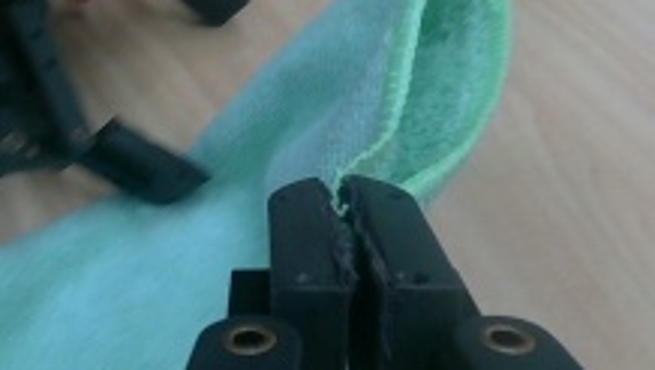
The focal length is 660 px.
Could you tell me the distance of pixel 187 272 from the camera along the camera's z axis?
0.212m

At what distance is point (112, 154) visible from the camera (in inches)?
8.14

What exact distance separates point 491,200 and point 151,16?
16.8 centimetres

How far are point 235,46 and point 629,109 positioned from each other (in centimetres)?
16.2

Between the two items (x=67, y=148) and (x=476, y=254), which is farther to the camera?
(x=476, y=254)

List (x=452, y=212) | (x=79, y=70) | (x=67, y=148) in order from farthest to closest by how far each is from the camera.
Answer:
(x=79, y=70) → (x=452, y=212) → (x=67, y=148)

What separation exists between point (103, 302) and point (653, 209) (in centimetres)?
19.3

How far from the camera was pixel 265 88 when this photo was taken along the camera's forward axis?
0.693ft

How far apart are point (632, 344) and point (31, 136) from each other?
19.6 centimetres

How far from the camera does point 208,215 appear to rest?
22.2cm

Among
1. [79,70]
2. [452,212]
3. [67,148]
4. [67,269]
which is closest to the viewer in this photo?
[67,148]

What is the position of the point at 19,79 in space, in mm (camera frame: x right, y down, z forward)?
(-92, -31, 188)

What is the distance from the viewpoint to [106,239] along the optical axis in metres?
0.218

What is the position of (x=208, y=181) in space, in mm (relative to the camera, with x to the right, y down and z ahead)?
(-42, -1, 226)

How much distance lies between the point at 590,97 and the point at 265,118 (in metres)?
0.138

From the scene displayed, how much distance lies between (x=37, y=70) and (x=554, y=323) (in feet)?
0.586

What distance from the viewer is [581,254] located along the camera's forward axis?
9.00 inches

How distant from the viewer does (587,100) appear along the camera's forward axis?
0.268 m

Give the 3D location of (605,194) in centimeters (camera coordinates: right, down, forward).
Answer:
(10.0, 0.3, 24.3)

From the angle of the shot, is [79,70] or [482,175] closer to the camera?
[482,175]

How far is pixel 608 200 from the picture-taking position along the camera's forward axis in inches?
9.51

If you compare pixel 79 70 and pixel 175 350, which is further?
pixel 79 70

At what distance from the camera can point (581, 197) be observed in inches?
9.54
